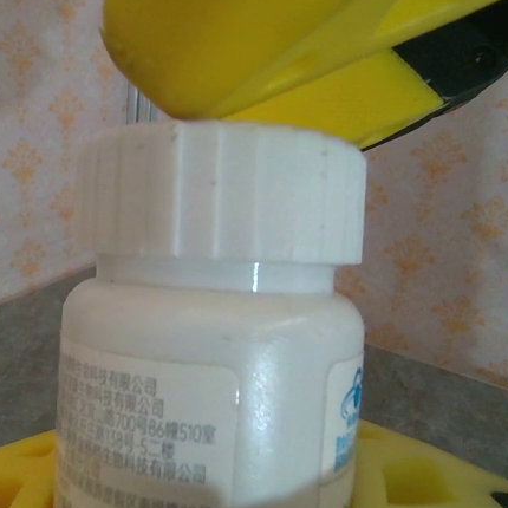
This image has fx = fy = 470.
> How broad is the cap located at (220, 190) in meters? Just the number.
0.016
> camera to the cap located at (220, 190) distance pls
(in meters) Just the number.
0.055
> Along its longest axis, how long is the cap located at (220, 190) in meters? Just the number.
0.040
> Measure how far the white bottle located at (213, 344) and the printed label located at (147, 428) are from each other. (in meters) Just the number.
0.013
